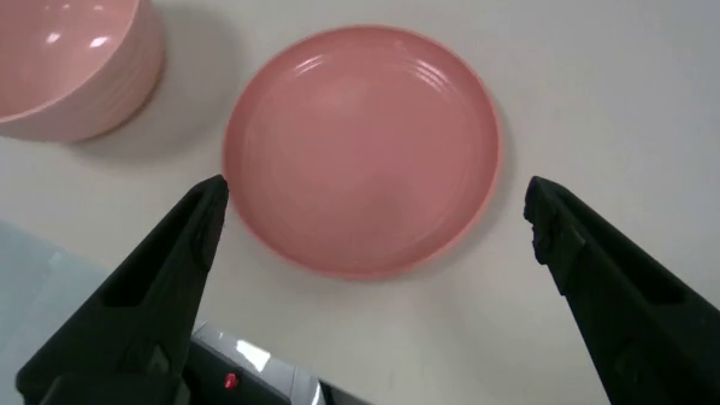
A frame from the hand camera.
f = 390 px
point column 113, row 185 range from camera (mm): 269
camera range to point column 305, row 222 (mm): 249
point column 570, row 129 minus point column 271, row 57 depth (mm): -41
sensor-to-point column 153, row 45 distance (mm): 254
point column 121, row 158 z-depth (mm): 276
